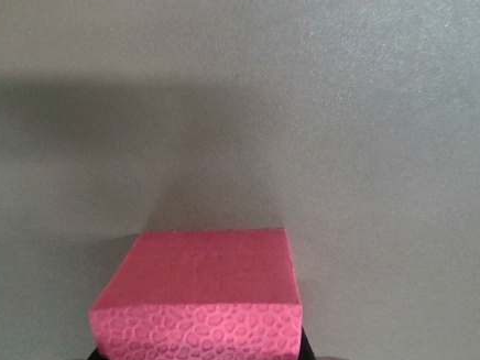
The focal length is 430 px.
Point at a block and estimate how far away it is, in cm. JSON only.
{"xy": [195, 319], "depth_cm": 11.6}
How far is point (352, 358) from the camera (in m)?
0.190
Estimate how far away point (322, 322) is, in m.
0.185
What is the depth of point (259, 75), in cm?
15.8
